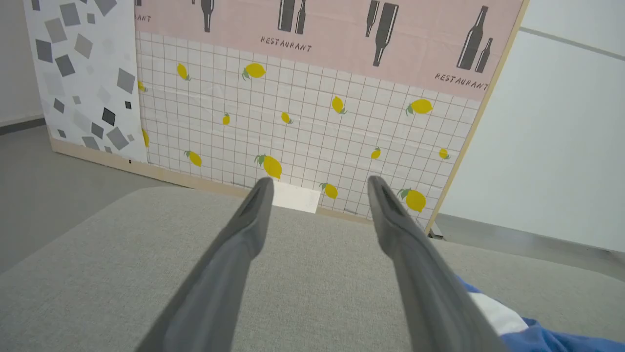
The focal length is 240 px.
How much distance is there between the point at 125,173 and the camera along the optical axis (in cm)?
109.2

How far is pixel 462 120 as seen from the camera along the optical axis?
0.804 m

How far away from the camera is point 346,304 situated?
28.7cm

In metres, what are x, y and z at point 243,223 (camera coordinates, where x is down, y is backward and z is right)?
(0.019, -0.081, -0.023)

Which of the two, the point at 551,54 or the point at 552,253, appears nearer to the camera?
the point at 551,54

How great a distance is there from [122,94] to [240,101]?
50.1cm

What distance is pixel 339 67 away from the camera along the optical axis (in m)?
0.794

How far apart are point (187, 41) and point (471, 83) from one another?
38.22 inches

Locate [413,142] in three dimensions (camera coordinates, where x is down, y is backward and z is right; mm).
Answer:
(-88, -854, 364)

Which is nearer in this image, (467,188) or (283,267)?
(283,267)

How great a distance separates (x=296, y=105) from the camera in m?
0.862

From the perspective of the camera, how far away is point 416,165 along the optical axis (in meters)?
0.884

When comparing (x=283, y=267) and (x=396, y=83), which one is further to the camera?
(x=396, y=83)

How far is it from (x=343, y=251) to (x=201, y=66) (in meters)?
0.821

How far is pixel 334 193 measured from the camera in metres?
0.980

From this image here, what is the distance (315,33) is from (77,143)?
1.193m

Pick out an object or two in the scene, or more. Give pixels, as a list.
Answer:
- garment (537, 334)

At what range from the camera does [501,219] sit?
112.4cm
